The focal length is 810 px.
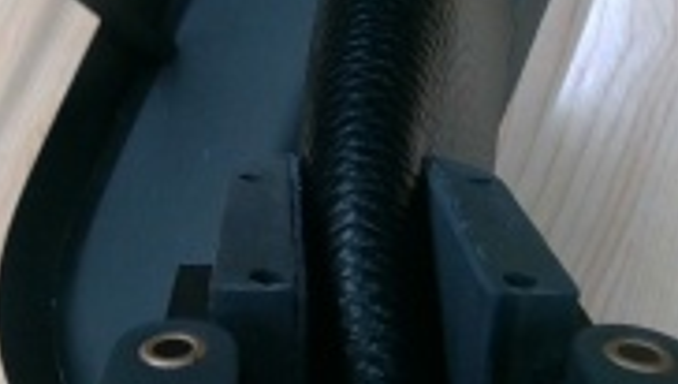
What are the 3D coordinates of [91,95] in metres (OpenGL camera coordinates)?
(-0.097, 0.038, -0.309)

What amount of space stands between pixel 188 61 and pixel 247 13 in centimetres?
3.1

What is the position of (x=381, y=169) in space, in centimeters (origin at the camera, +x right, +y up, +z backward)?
(0.5, 0.3, -10.1)

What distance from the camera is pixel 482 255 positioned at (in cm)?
8.3

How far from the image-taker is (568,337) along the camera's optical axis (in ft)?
0.255

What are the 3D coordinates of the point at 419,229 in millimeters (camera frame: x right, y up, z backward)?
(9, -4, -99)

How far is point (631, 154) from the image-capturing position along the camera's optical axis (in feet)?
0.804

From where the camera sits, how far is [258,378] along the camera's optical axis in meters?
0.079

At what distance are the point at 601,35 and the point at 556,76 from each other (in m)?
0.019

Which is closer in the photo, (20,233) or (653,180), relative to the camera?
(653,180)

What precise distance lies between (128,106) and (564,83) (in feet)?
0.552

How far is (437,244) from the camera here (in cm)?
9.5

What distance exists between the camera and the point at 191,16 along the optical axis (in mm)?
329

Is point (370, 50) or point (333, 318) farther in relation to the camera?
point (370, 50)

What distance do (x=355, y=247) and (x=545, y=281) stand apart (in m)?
0.024

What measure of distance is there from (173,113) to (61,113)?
1.70 inches

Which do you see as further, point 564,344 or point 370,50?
point 370,50

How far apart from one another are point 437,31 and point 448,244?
0.149 ft

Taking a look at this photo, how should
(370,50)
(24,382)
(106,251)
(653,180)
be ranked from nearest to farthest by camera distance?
(370,50) < (653,180) < (24,382) < (106,251)

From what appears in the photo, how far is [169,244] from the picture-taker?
0.982 feet

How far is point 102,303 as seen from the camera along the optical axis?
0.302 meters

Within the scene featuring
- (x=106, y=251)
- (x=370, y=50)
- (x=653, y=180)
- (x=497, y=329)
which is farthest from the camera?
(x=106, y=251)

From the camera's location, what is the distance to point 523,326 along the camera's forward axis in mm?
77
